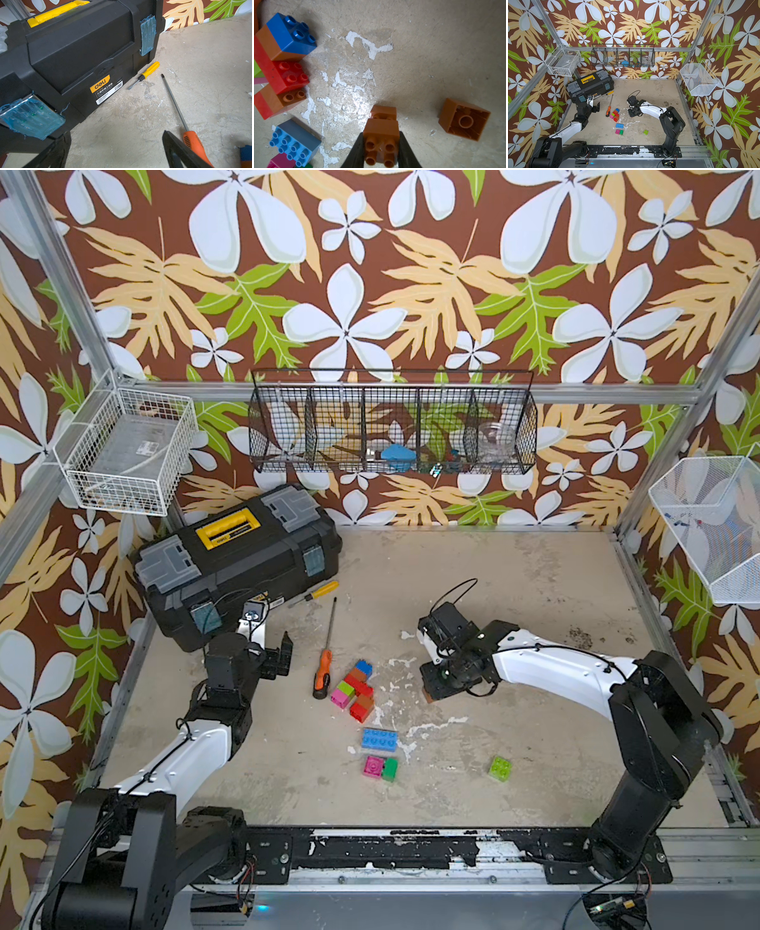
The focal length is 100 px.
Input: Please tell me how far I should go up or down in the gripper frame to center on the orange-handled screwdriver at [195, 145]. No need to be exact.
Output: The orange-handled screwdriver at [195, 145] is 3 in down.
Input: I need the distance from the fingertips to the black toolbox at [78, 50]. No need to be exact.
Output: My estimate: 5 in.
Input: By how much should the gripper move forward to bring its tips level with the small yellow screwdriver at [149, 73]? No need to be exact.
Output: I'd say 8 in.
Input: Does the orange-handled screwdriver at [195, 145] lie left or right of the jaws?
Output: It's right for the orange-handled screwdriver at [195, 145].
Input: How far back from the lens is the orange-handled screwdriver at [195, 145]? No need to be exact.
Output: About 6 in from the camera.
